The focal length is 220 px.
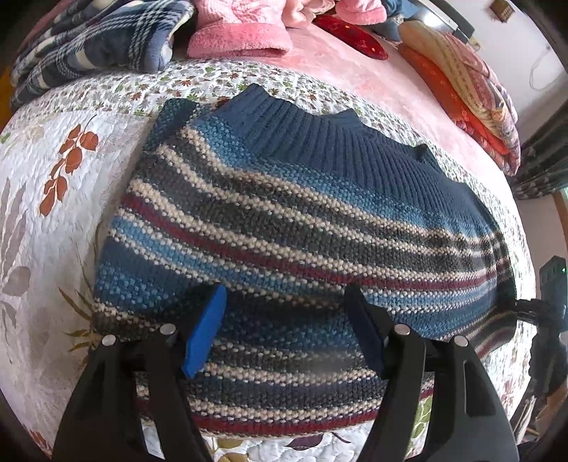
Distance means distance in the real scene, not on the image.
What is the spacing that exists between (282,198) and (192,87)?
0.574ft

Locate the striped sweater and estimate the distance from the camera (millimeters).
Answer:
(284,220), 131 millimeters

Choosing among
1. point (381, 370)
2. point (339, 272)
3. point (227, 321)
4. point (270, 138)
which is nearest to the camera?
point (381, 370)

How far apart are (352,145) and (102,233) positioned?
0.707ft

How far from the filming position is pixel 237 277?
0.114m

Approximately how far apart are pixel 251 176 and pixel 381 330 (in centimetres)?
11.5

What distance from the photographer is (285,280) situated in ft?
0.389

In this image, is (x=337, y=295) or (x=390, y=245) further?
(x=390, y=245)

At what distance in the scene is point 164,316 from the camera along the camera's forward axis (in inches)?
3.73

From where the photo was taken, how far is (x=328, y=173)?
0.152 metres

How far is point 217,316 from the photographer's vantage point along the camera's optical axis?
0.095 meters

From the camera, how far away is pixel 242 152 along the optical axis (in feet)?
0.466

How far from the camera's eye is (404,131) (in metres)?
0.278

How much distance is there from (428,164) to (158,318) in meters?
0.329

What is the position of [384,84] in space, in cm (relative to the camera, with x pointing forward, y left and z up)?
(36.0, -22.0, 33.0)

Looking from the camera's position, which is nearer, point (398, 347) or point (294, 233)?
point (398, 347)

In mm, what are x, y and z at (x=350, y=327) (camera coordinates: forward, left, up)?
(116, -39, -55)

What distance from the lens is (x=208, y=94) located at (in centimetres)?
18.4
